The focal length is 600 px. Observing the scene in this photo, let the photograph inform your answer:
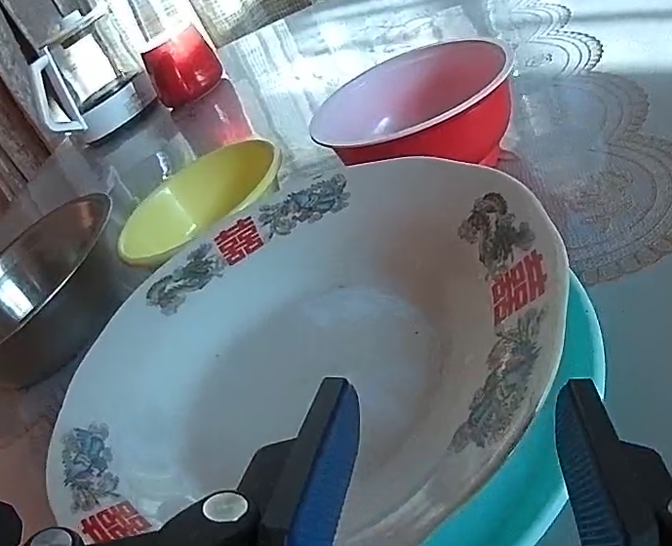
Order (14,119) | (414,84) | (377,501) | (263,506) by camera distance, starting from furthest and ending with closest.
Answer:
(14,119), (414,84), (377,501), (263,506)

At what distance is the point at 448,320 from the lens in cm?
20.3

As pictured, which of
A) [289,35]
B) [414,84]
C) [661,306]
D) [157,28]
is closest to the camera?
[661,306]

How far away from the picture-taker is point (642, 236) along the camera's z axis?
0.732 feet

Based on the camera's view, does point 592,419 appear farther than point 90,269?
No

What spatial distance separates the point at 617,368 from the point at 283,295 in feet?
0.463

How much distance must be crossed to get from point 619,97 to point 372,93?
147mm

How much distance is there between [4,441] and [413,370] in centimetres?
28.9

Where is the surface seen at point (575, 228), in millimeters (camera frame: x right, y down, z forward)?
(104, -19, 246)

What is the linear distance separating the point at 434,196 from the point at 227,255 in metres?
0.101

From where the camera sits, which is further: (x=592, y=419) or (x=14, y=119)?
(x=14, y=119)

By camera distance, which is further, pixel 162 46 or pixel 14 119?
pixel 14 119

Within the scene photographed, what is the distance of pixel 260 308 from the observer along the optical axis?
0.261 m

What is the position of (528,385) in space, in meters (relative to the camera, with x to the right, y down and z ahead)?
(0.045, 0.027, 0.135)

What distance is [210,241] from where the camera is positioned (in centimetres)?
28.1

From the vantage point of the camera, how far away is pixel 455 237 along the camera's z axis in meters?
0.214

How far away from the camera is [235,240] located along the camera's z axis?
27.7 cm

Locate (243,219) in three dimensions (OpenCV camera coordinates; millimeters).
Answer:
(-44, -24, 282)

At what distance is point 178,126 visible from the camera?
0.661 meters

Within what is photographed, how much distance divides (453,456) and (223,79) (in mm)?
688

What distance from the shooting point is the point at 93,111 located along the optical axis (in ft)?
2.473

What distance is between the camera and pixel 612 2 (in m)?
0.420
